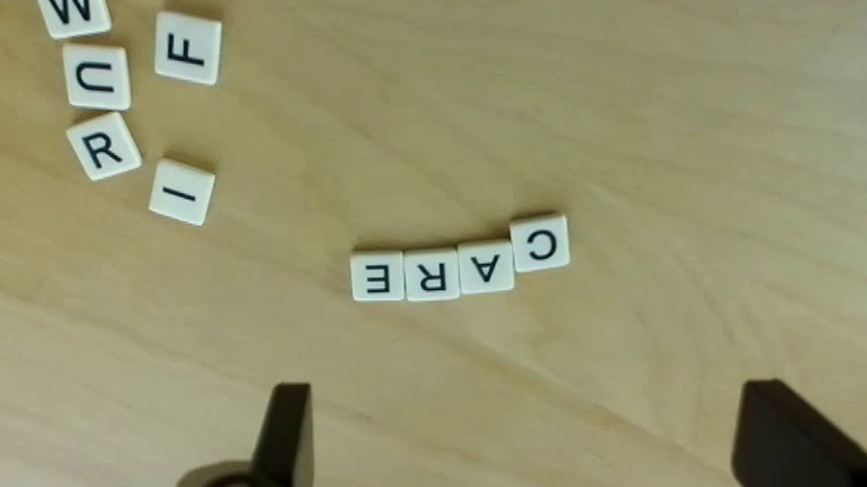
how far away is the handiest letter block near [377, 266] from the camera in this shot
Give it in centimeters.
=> The camera sees the handiest letter block near [377, 266] at a depth of 27.7 cm.
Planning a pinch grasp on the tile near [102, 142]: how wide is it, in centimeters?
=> Width-wise, the tile near [102, 142] comes in at 1.9 cm.
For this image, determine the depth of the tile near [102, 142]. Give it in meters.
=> The camera is separated from the tile near [102, 142] by 0.257 m.
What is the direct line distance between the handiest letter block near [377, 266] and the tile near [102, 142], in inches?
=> Taking depth into account, the handiest letter block near [377, 266] and the tile near [102, 142] are 3.9 in apart.
